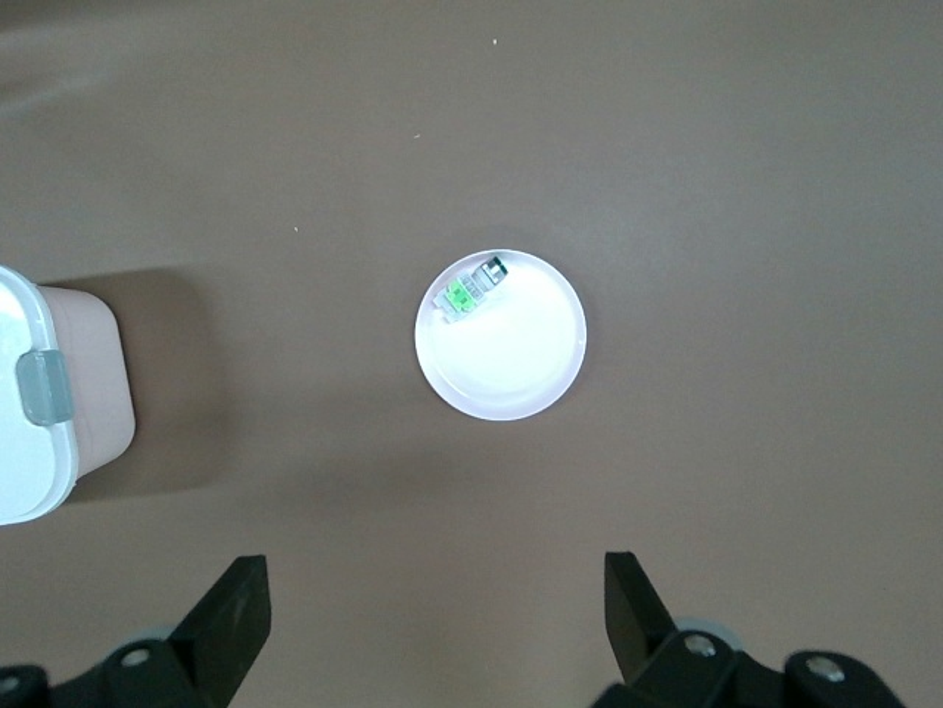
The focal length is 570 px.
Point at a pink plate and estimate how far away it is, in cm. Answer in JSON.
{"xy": [514, 376], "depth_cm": 63.4}
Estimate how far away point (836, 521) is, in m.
0.64
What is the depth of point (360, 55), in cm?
61.1
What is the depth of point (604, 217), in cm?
61.7
